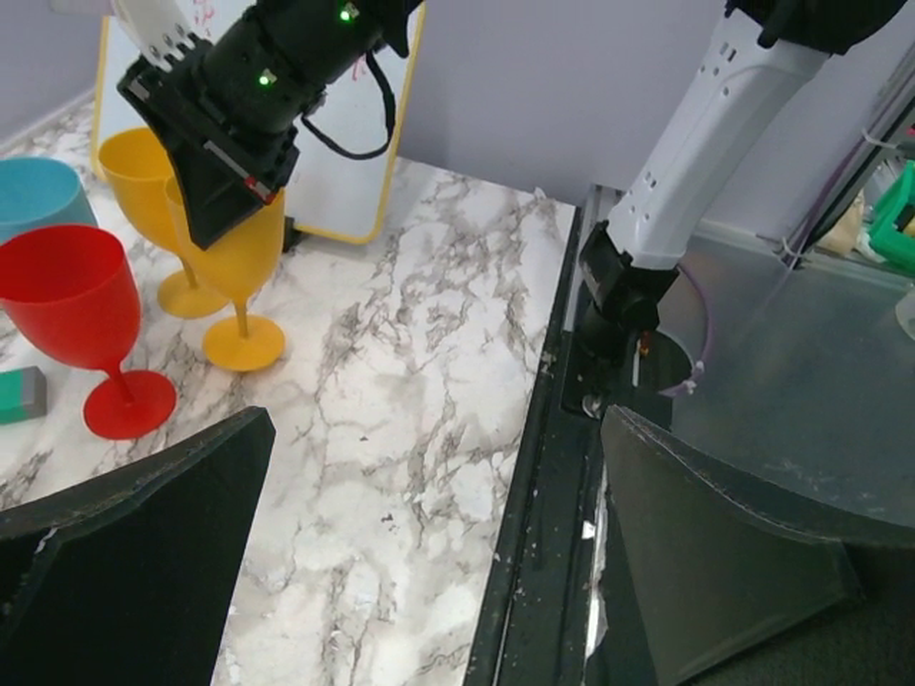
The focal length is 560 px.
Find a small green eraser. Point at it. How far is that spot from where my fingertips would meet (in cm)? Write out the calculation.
Where the fingertips would meet: at (436, 421), depth ≈ 14.9 cm
Small green eraser: at (23, 386), depth ≈ 47.2 cm
Forward = object depth - fingertip depth = 47.2 - 14.9 = 32.3 cm
Right of the fingertips ≈ -36.7 cm
Down from the fingertips ≈ 1.2 cm
Total distance = √(forward² + right² + down²) = √(32.3² + (-36.7)² + 1.2²) = 48.9 cm
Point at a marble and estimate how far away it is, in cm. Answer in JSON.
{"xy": [395, 396], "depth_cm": 54.8}
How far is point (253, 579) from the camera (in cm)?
42.3
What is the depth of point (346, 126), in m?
0.62
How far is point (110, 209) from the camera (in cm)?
65.8
